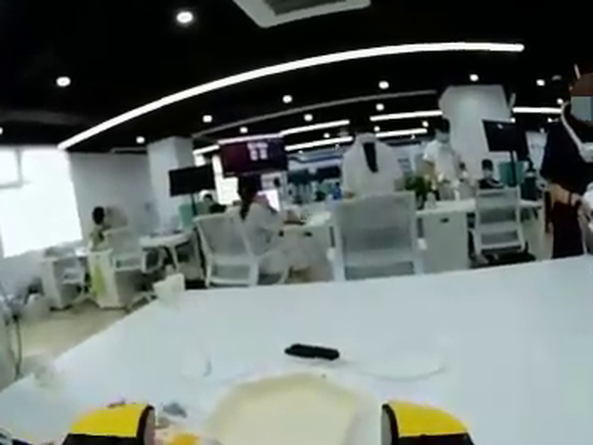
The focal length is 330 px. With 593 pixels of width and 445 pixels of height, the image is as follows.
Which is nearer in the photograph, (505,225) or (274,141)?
(505,225)

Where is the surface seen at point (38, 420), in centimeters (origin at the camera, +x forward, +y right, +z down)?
(40.2, -47.8, 36.2)

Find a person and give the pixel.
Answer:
(587, 176)

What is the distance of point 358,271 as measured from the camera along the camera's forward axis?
1801 mm

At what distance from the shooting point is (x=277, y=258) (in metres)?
2.401

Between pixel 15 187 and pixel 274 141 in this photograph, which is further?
pixel 15 187

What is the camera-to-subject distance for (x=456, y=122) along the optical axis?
4.795 metres

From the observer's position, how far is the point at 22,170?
3.871m

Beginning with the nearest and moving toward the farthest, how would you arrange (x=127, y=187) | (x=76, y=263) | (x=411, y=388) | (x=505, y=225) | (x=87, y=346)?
(x=411, y=388), (x=87, y=346), (x=505, y=225), (x=76, y=263), (x=127, y=187)

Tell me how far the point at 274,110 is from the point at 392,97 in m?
1.919

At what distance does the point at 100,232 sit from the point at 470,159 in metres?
5.372

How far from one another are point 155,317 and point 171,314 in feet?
0.177

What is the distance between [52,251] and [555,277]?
541.9 centimetres

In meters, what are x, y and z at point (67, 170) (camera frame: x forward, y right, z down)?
(4.713, -3.876, -0.988)

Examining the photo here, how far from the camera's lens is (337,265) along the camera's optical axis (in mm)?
1821

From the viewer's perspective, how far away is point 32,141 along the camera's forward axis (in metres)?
4.031

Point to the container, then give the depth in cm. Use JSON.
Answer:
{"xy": [283, 422], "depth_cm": 42.6}

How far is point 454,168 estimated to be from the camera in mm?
3780

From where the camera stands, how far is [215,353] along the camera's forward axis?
0.684m
